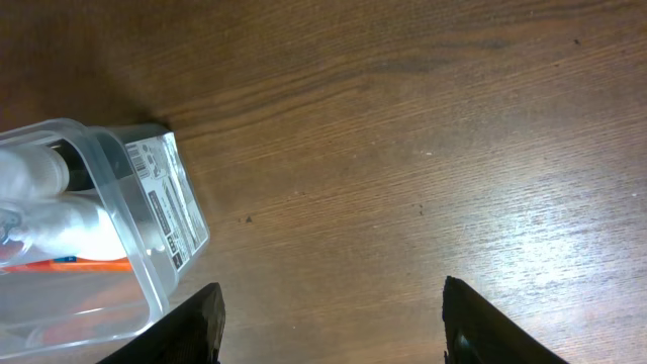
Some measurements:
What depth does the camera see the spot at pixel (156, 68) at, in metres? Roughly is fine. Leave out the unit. 0.25
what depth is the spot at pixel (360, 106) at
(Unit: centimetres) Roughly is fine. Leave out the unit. 24
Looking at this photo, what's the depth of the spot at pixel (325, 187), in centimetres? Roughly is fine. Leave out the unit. 26
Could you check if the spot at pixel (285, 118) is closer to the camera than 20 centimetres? no
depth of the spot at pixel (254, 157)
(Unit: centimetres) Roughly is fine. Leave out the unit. 26
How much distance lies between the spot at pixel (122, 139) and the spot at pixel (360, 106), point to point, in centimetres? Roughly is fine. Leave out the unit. 16
